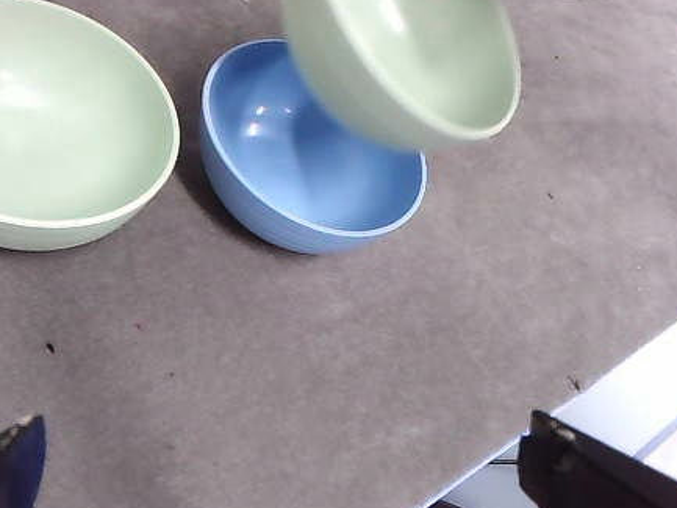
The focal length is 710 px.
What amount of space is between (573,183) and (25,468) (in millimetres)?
540

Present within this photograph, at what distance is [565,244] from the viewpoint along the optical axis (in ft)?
1.78

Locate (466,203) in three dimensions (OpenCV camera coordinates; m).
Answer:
(0.090, -0.035, 0.515)

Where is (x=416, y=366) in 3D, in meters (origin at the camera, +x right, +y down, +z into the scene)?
(0.045, 0.065, 0.412)

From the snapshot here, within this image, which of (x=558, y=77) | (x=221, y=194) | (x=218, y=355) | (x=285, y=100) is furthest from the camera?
(x=558, y=77)

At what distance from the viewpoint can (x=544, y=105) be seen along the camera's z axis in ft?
2.08

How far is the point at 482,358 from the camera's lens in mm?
440

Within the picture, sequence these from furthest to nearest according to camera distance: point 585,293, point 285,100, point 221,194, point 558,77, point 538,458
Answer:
point 558,77, point 585,293, point 285,100, point 221,194, point 538,458

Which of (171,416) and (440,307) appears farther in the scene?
(440,307)

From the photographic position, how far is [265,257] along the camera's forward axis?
0.40 meters

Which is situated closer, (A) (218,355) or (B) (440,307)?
(A) (218,355)

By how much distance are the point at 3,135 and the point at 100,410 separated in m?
0.16

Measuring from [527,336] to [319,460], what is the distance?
7.26 inches

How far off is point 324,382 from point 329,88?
15.1 centimetres

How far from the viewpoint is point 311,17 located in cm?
32.4

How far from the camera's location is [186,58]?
1.525ft

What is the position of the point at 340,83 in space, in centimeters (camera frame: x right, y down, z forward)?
(0.0, -7.8, 33.0)

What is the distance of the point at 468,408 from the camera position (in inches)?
16.26

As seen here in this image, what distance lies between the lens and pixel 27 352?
12.23 inches

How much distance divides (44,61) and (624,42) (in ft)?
2.01

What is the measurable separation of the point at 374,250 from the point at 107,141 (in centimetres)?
17.3

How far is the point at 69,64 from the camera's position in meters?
0.38

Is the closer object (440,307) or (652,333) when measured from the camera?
(440,307)
